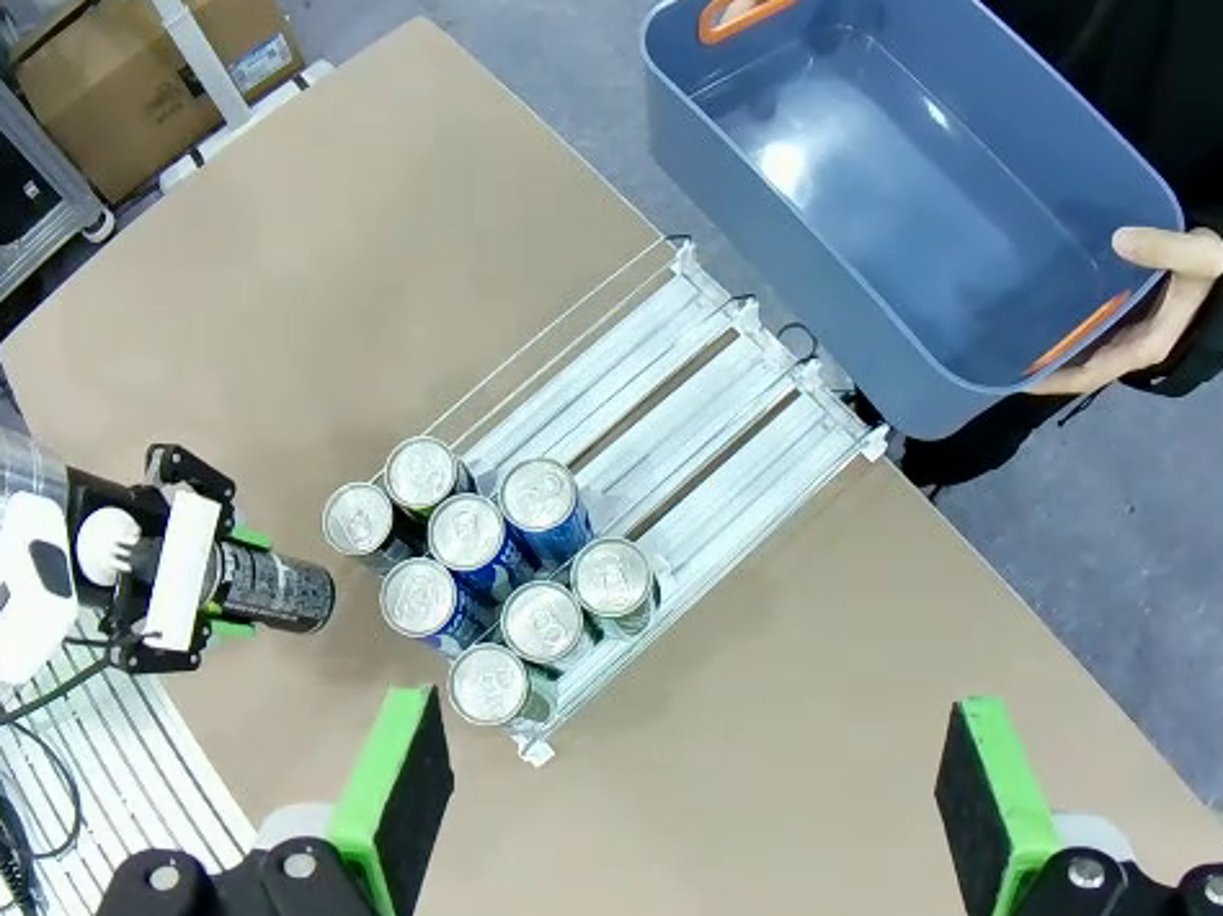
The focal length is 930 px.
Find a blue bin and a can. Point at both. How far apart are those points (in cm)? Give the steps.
Blue bin: at (919, 181), depth ≈ 55.7 cm
Can: at (540, 499), depth ≈ 60.2 cm
Difference across the image ≈ 31.6 cm
Depth difference = 60.2 − 55.7 = 4.5 cm
Distance = √(difference across the image² + depth difference²) = √(31.6² + 4.5²) = 31.9 cm
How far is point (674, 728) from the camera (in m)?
0.690
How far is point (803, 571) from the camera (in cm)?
72.7
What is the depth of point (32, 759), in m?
0.799
